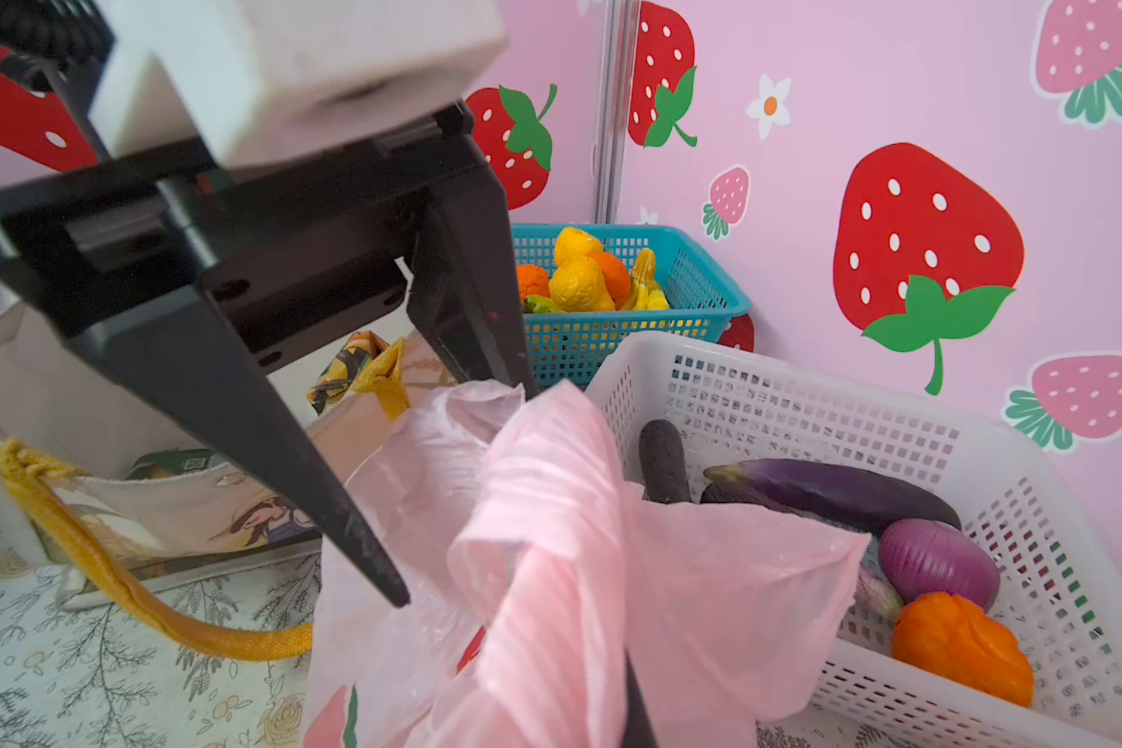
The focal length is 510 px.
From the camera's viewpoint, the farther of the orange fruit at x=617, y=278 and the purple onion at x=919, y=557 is the orange fruit.
